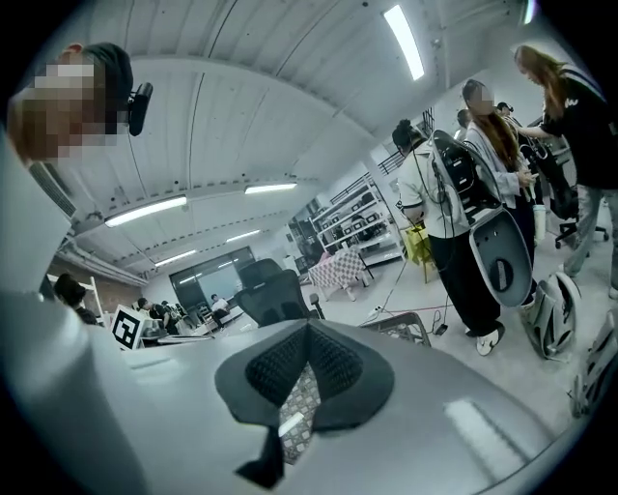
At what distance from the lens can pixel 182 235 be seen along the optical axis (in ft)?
9.67

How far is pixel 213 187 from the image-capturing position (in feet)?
7.08

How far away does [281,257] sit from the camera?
211.02 inches

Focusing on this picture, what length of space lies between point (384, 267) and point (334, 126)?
2976 mm

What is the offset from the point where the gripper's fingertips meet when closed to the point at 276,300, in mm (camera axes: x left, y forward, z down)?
(237, 933, 345)

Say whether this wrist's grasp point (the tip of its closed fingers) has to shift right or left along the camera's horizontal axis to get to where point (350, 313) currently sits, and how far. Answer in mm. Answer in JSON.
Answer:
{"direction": "right", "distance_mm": 595}

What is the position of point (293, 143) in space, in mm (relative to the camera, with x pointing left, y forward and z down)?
(279, 2198, -1782)

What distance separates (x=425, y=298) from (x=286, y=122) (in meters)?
2.91

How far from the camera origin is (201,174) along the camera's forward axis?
1.78m

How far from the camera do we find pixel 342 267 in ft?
7.48

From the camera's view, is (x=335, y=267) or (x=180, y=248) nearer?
(x=335, y=267)

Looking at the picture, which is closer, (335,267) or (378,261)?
(335,267)

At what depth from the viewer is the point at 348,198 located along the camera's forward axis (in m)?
3.32

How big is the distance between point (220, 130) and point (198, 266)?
4.57 m

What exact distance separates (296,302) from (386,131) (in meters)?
3.72

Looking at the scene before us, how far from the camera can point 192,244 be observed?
3.40 m

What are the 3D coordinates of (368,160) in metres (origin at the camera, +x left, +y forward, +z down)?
(-1.386, 2.992, -2.016)

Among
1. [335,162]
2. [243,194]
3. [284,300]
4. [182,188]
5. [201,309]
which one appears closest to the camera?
[284,300]

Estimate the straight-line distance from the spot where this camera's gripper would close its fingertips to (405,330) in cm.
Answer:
57.2

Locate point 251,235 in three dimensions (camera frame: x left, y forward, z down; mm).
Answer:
(2032, 4918, -405)

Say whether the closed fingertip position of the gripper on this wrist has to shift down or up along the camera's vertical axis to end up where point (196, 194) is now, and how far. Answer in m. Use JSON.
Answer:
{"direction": "up", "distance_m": 0.900}

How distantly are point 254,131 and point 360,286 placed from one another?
309.2 cm

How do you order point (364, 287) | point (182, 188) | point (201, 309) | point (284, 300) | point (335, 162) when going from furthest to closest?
point (201, 309)
point (335, 162)
point (364, 287)
point (182, 188)
point (284, 300)

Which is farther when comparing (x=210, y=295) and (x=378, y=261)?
(x=210, y=295)

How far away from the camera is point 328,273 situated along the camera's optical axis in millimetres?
2410

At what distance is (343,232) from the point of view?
375.9 cm

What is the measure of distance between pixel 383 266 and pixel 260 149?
10.894 ft
